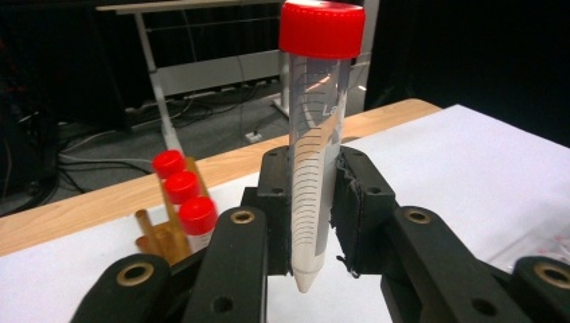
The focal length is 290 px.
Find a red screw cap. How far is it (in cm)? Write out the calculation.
Pixel: (321, 30)
Endpoints: (280, 26), (361, 33)
Size in pixels = √((361 - 280)² + (33 - 26)²) = 81 px
Real size ≈ 1.9 cm
Distance from the camera = focal length × real size / size in pixels = 290 × 1.9 / 81 = 6.8 cm
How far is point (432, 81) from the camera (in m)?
1.319
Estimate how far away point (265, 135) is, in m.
1.702
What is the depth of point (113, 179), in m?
1.385
